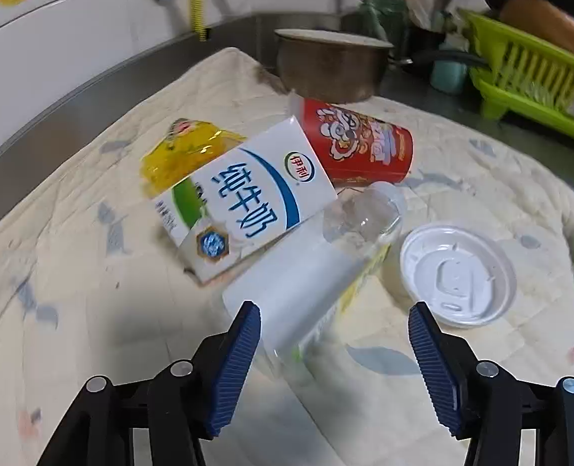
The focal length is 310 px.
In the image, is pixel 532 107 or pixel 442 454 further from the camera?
pixel 532 107

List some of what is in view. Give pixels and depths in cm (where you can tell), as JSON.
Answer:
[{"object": "red paper cup", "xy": [357, 141], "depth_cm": 24.1}, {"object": "white plastic lid", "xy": [457, 274], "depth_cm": 21.2}, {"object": "clear plastic bottle", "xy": [327, 267]}, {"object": "metal pot", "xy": [332, 61], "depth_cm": 37.5}, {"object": "yellow wrapper", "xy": [181, 151], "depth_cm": 24.9}, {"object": "quilted white cloth", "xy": [56, 267]}]

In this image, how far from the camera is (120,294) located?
213 mm

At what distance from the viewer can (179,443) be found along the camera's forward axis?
53 millimetres

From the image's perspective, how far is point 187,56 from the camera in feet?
1.234

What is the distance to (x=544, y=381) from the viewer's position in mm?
141

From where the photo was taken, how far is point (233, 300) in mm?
204

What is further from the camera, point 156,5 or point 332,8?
point 332,8

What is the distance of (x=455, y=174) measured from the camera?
11.78 inches

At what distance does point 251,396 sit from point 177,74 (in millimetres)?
397

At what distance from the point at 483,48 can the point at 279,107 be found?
350mm

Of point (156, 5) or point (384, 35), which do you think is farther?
point (384, 35)

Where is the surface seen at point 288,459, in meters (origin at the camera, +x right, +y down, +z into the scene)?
(-0.004, 0.124, 0.138)

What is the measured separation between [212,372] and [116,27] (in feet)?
1.248

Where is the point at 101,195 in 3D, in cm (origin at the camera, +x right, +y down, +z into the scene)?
(-20.1, -3.8, 28.8)

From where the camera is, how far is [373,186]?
9.03 inches

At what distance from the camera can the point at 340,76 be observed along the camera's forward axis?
39.1cm

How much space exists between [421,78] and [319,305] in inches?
22.55
